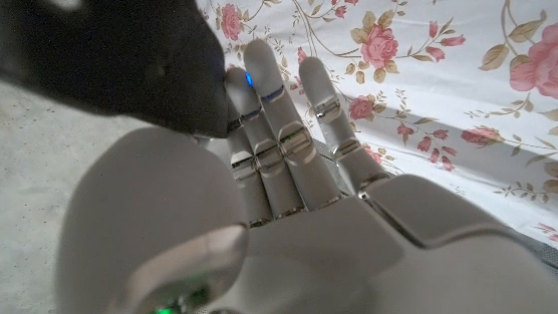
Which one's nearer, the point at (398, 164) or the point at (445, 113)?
the point at (445, 113)
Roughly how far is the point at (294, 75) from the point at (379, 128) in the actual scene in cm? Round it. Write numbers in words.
twenty-two centimetres
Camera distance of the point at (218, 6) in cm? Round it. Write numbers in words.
fifty-eight centimetres
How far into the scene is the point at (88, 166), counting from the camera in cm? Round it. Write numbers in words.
sixty-seven centimetres
